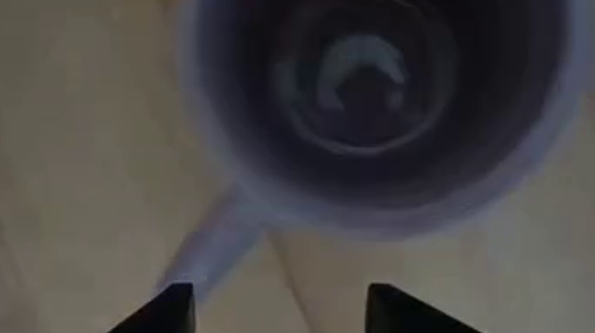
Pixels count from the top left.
teleop check: sideways distance from claw to the purple mug near column 388, row 16?
(1) 4cm to the left (2) 4cm to the right
2

What's the distance from my viewpoint to the purple mug near column 388, row 16?
(1) 10cm (2) 19cm
2

In the wrist-mounted camera's picture, how far above or below the tool's aim does the purple mug near column 388, row 16 appear?
(1) 5cm up (2) 5cm down
1

